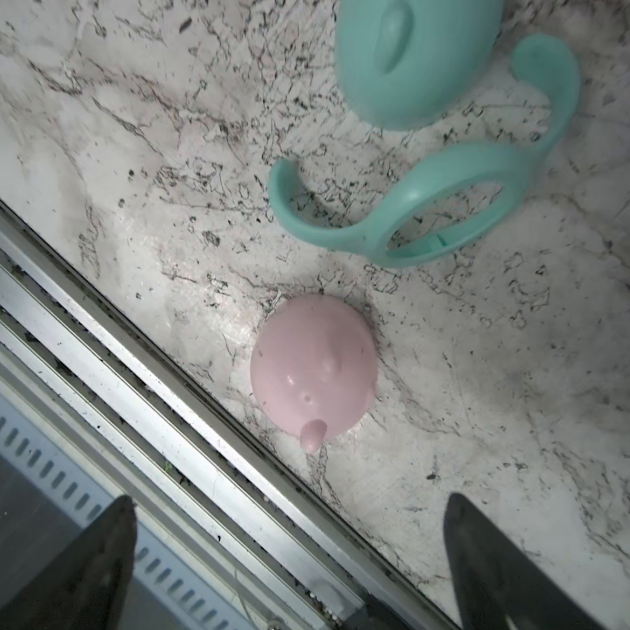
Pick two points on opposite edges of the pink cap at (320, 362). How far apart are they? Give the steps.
True size ≈ 6.6 cm
Edge pixels: (262, 410), (368, 325)
Apparent size = sqrt((368 - 262)^2 + (410 - 325)^2) = 136 px
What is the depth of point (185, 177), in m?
0.200
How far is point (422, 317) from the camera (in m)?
0.198
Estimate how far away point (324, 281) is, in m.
0.201
